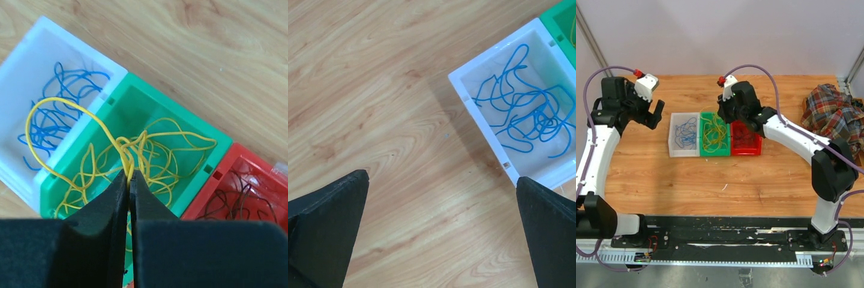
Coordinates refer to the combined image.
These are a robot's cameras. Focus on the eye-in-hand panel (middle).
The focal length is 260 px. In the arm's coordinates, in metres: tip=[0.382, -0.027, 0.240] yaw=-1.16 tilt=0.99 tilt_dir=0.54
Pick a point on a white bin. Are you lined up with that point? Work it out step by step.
White bin: at (480, 126)
Where the gripper would land, going straight down: (474, 175)
Error right in the picture ~ 0.014 m
Error up in the picture ~ 0.056 m
Picture right, in the arm's axes = (cos(yaw), sin(yaw)) = (cos(-1.16), sin(-1.16)) = (0.399, -0.917)
Picture up, in the arm's axes = (-sin(yaw), cos(yaw)) = (0.917, 0.399)
Move = error right * picture right + error up * picture up = 0.014 * (0.399, -0.917) + 0.056 * (0.917, 0.399) = (0.057, 0.010) m
Target = tip + move = (0.382, -0.027) + (0.057, 0.010) = (0.439, -0.017) m
Distance to move = sqrt(0.057**2 + 0.010**2) = 0.058 m
Lined up (within 0.02 m)? 0.058 >= 0.02, so no
